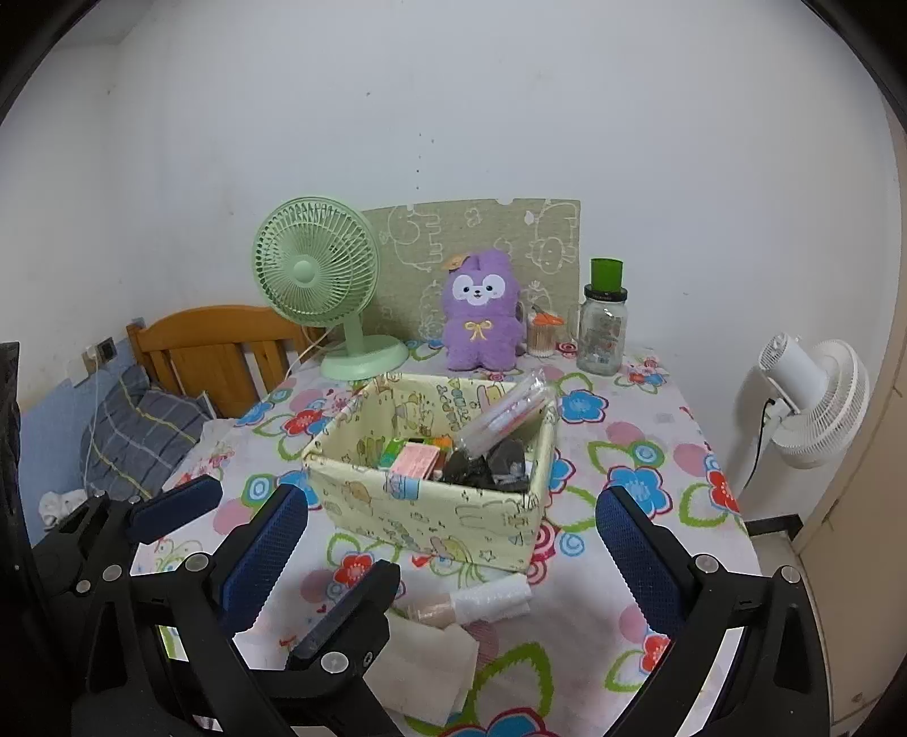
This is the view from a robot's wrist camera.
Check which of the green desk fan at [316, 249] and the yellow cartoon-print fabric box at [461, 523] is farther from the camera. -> In terms of distance to the camera, between the green desk fan at [316, 249] and the yellow cartoon-print fabric box at [461, 523] the larger belongs to the green desk fan.
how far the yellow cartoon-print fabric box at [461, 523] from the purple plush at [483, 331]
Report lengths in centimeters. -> A straight line from the yellow cartoon-print fabric box at [461, 523] to the purple plush at [483, 331] would be 37.3 centimeters long.
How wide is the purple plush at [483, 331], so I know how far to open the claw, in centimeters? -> The true width of the purple plush at [483, 331] is 12.1 centimeters.
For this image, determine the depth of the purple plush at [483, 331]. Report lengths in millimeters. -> The camera sees the purple plush at [483, 331] at a depth of 559 millimeters.
